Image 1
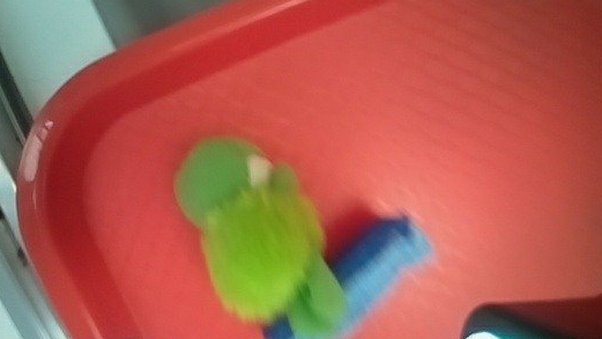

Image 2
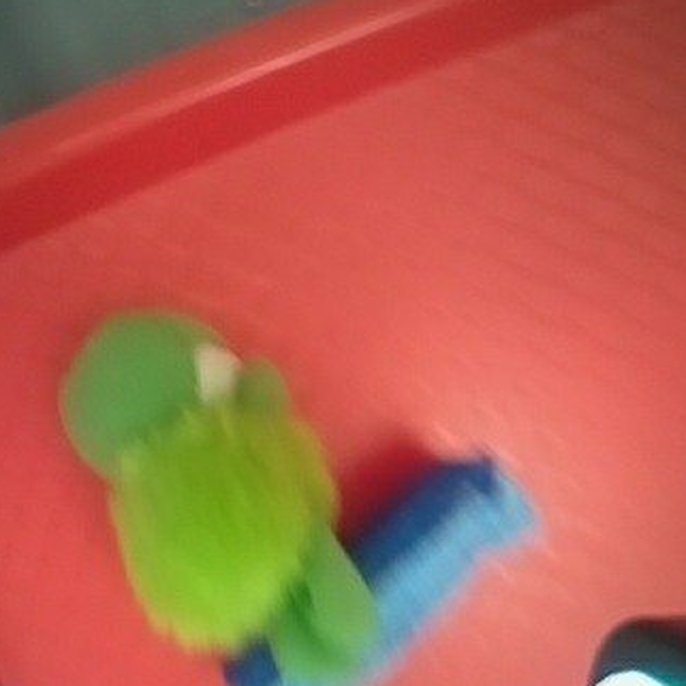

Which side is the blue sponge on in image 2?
right
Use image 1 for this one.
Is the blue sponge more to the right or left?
right
